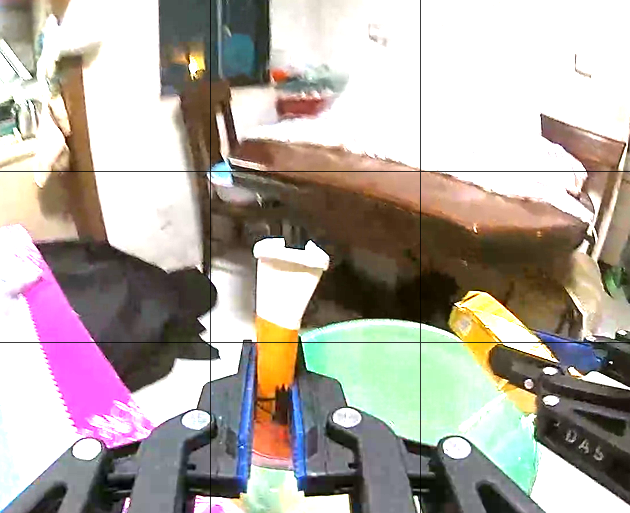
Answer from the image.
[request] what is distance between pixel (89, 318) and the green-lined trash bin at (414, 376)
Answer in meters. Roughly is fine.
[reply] 1.12
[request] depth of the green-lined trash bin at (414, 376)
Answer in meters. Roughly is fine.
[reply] 0.36
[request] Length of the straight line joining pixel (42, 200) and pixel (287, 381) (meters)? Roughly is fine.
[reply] 1.69
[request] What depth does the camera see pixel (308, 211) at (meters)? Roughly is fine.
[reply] 0.77
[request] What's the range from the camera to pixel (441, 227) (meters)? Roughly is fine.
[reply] 0.58
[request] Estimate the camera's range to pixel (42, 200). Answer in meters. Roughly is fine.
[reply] 1.24
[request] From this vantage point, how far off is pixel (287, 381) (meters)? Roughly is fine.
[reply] 0.10
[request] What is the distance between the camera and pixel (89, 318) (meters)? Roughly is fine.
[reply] 1.04
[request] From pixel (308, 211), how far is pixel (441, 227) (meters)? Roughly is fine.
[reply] 0.30
